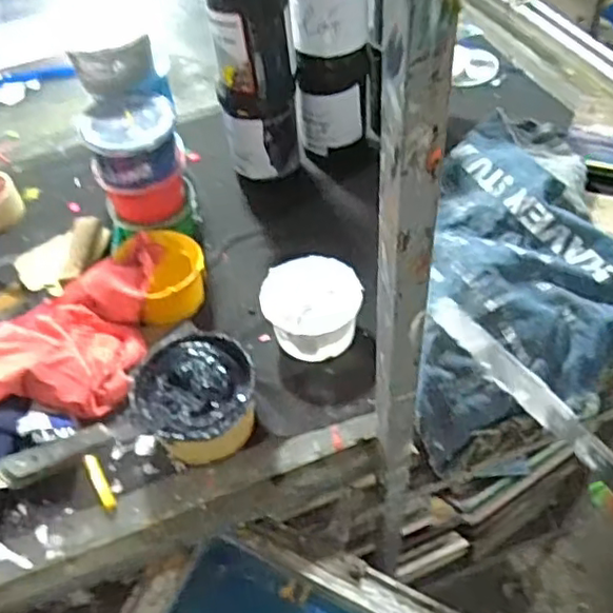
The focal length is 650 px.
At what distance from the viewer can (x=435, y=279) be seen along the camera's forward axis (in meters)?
0.79

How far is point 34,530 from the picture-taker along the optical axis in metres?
0.68

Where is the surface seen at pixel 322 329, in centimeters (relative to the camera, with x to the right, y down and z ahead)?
(2.1, 2.9, 83.4)

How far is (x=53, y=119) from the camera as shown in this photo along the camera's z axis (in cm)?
119.6

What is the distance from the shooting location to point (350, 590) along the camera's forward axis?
711 mm

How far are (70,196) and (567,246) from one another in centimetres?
75.6

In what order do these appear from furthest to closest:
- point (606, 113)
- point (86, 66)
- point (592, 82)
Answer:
point (592, 82) > point (606, 113) > point (86, 66)

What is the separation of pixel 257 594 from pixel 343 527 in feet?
0.40

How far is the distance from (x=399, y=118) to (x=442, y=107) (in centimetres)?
2.5

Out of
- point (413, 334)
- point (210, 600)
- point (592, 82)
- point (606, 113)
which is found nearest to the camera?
point (413, 334)

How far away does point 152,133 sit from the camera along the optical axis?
2.559ft

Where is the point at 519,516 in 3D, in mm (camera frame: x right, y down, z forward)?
(418, 412, 1282)

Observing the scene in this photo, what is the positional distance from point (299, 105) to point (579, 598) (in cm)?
119.4

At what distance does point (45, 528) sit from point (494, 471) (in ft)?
2.81

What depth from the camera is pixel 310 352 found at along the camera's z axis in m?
0.78

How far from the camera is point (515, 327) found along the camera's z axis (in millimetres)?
756

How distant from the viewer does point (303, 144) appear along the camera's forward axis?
3.354 feet

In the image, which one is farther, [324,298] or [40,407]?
[324,298]

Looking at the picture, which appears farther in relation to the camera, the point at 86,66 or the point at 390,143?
the point at 86,66

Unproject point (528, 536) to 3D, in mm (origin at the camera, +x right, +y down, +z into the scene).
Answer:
(447, 464, 1316)

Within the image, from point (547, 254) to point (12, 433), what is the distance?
650mm

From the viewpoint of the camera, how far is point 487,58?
1.21m

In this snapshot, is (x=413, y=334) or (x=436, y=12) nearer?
(x=436, y=12)
